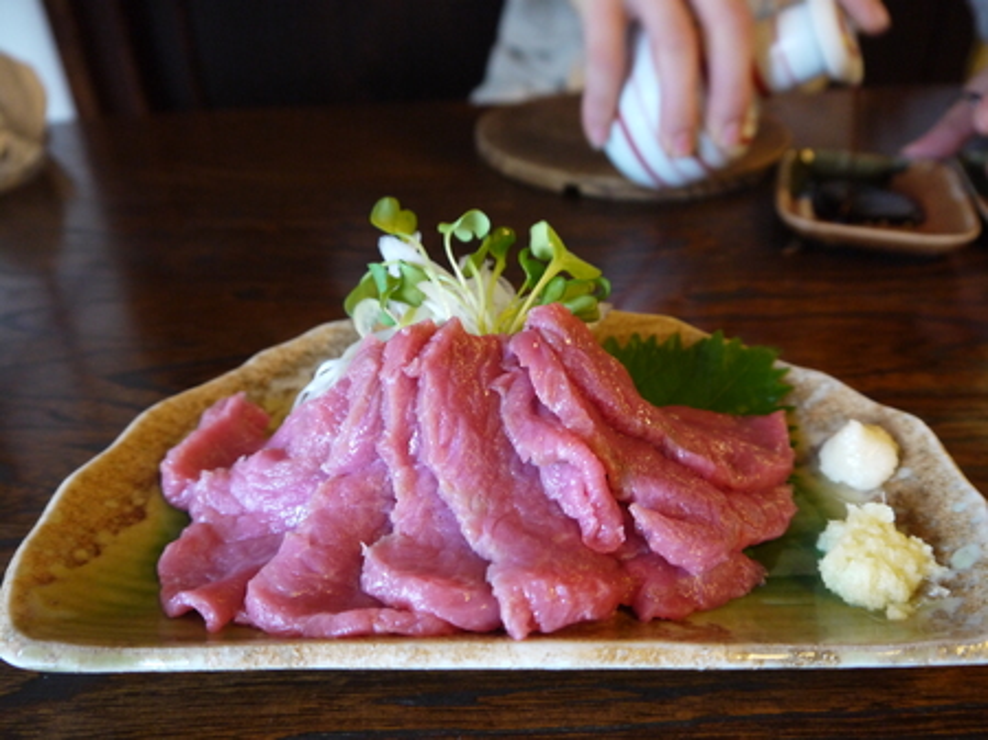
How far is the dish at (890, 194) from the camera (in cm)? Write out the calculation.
Opposite edges: (774, 190), (979, 216)
Real size: about 10.0 cm
Size in pixels = sqrt((979 - 774)^2 + (216 - 190)^2) = 207 px
Focal length: about 800 px
Distance = focal length * real size / size in pixels = 800 * 10.0 / 207 = 38.6 cm
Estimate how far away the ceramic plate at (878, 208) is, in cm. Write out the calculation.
Opposite edges: (775, 189), (979, 215)
Real size: about 10.0 cm
Size in pixels = sqrt((979 - 775)^2 + (215 - 189)^2) = 206 px
Distance = focal length * real size / size in pixels = 800 * 10.0 / 206 = 38.8 cm
